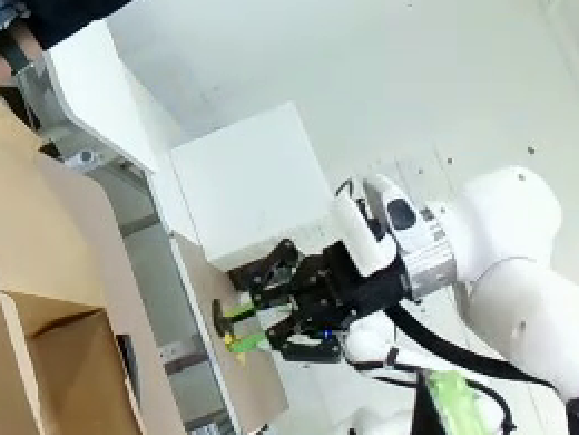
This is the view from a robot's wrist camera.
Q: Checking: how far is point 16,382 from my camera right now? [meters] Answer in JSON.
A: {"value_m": 0.522}
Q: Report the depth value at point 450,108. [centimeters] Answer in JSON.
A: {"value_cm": 349.0}
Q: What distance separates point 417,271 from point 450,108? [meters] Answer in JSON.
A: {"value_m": 2.851}
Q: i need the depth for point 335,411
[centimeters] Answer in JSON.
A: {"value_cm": 303.4}
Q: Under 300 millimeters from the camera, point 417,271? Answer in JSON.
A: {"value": false}
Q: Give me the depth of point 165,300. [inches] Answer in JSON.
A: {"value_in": 130.6}
